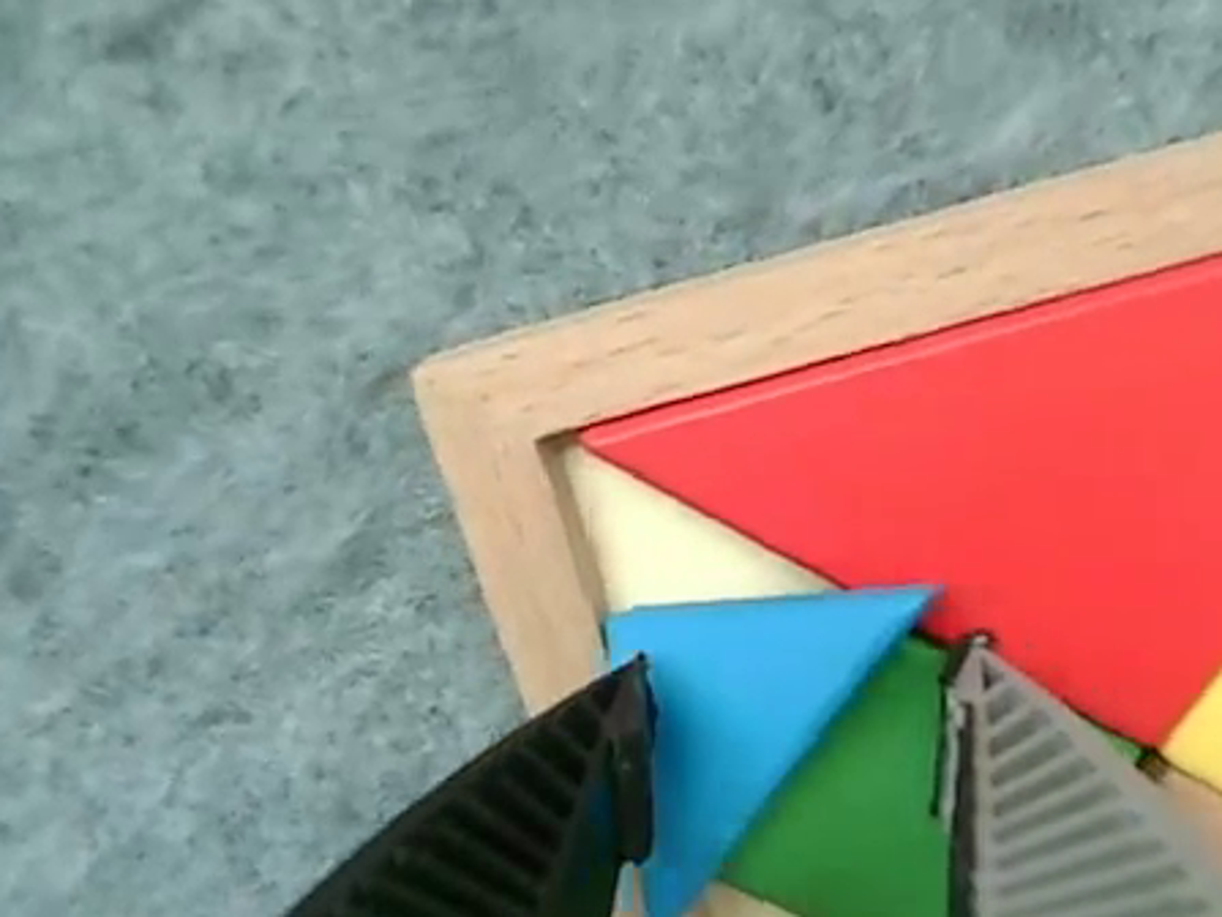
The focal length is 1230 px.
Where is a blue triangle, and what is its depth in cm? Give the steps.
Location: (748, 675)
Edges: (612, 620), (794, 764)
Span in pixels = √((794 - 612)² + (764 - 620)²) = 232 px
Physical span ≈ 2.4 cm
Distance from the camera = focal length · physical span / span in pixels = 1230 · 2.4 / 232 = 12.7 cm
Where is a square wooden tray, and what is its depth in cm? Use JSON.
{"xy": [505, 402], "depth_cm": 11.8}
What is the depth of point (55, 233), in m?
0.12
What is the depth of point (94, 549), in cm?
13.4
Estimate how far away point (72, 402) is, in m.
0.13
